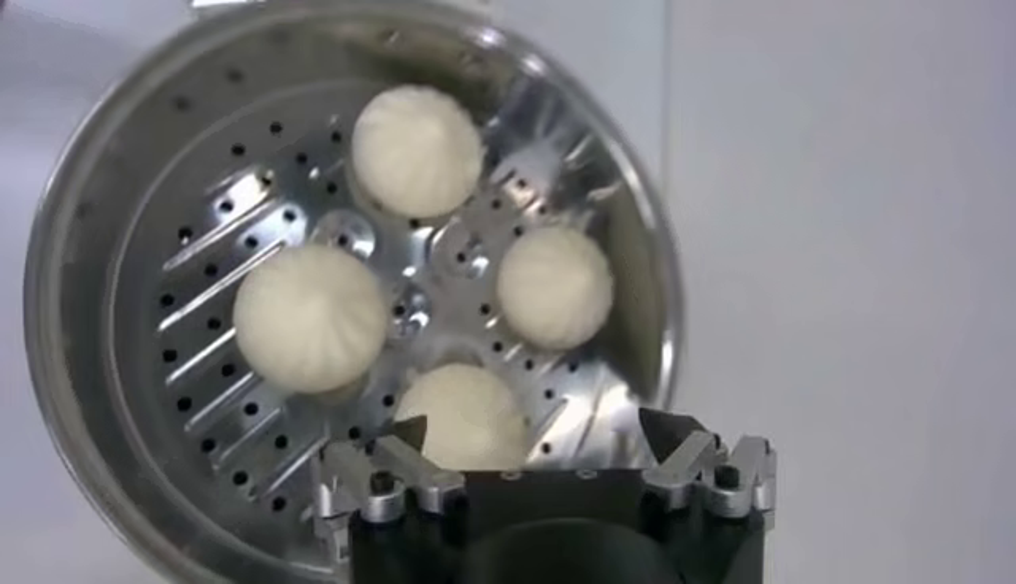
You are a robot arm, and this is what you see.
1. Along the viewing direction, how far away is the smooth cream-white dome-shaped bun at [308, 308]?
Around 23.9 centimetres
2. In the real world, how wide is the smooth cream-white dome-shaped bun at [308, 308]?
Around 7.0 centimetres
